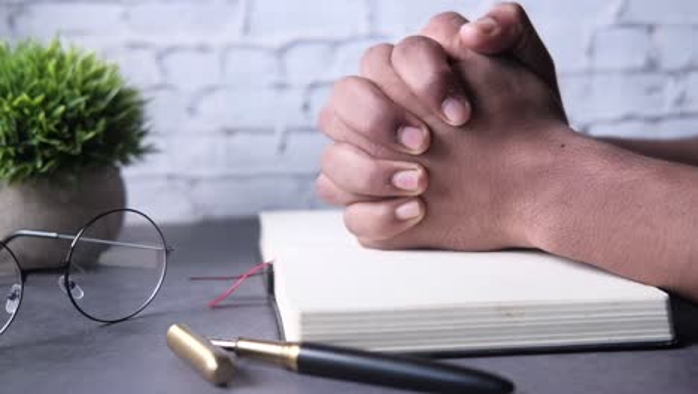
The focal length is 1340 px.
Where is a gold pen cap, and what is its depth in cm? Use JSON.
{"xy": [202, 354], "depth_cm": 49.2}
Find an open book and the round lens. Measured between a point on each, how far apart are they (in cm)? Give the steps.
Open book: pixel (446, 294), depth: about 51.2 cm
Round lens: pixel (115, 266), depth: about 66.7 cm
Offset in the image plane: about 15.3 cm
Depth offset = 66.7 - 51.2 = 15.5 cm
Total distance = sqrt(offset in the image plane^2 + depth offset^2) = sqrt(15.3^2 + 15.5^2) = 21.8 cm
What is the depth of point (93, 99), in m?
0.689
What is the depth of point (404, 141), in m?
0.589
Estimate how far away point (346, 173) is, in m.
0.620
